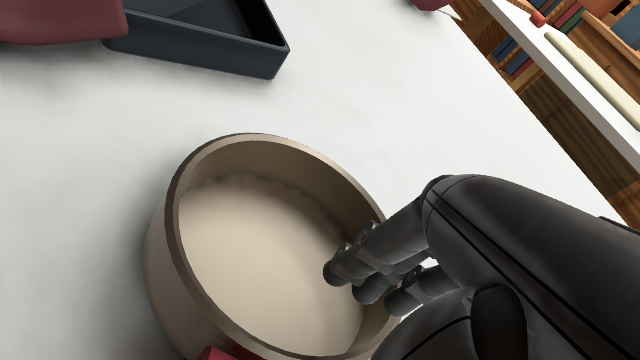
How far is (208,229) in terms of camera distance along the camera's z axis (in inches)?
11.56

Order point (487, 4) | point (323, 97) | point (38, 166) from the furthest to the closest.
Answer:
1. point (487, 4)
2. point (323, 97)
3. point (38, 166)

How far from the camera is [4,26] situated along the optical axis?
0.280 m

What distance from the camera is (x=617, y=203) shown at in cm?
249.1

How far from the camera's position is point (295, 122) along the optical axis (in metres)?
0.445

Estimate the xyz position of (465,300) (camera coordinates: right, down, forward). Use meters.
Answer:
(0.030, 0.025, 0.086)

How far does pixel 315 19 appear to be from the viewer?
64.5 cm

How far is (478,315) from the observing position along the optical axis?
8.3cm

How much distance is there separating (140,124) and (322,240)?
0.175 meters

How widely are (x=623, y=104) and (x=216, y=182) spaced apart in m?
1.893

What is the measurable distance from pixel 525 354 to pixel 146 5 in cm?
45.8

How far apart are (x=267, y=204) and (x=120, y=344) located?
14.8 centimetres

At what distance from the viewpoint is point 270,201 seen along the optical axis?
342 mm

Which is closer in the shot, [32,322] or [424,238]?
[424,238]

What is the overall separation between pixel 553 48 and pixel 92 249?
80.93 inches

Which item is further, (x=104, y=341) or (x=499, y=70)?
(x=499, y=70)

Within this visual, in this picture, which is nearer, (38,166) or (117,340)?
(117,340)

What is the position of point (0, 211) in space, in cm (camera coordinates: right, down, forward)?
(-18.4, 1.8, 23.7)

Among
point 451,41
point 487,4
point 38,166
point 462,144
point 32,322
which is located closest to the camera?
point 32,322

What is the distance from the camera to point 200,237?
0.286 metres

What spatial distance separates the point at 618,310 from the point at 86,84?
364 mm

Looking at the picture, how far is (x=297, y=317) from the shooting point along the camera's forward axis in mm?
287

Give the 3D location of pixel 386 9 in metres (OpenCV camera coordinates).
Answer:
(0.141, -0.361, 0.875)
